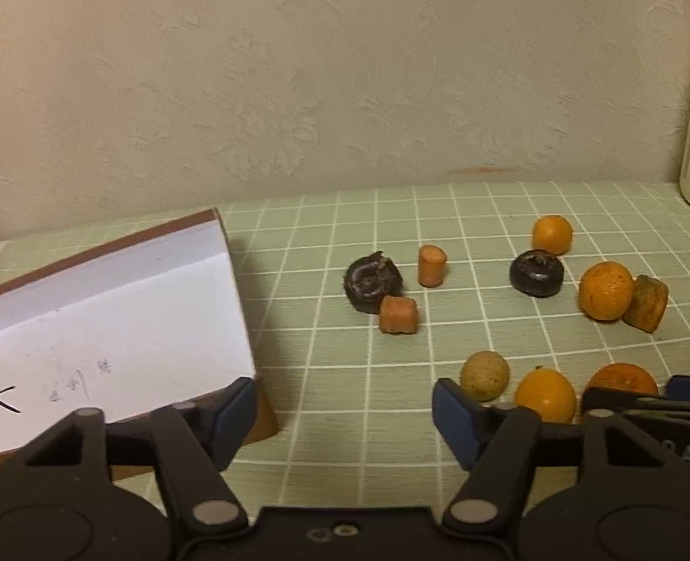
1. What's the 3D distance the surface at (468, 66) to the surface at (425, 294)? A rough figure will do.
10 inches
2. Along the optical axis, what's the offset from the surface at (689, 183) to the surface at (127, 102)? A rough figure will do.
3 inches
3. How much deeper does the surface at (468, 66) sit in the image than the surface at (425, 294)? A rough figure will do.
3 inches
4. Depth-wise, which is further back, the surface at (412, 21) or the surface at (449, 129)?
The surface at (449, 129)
5. Say the depth of the surface at (155, 341). A rough figure will do.
11 inches
6. If you measured straight from the surface at (449, 129) to the surface at (155, 341) with a ruler, what would you get? A rough figure will do.
13 inches
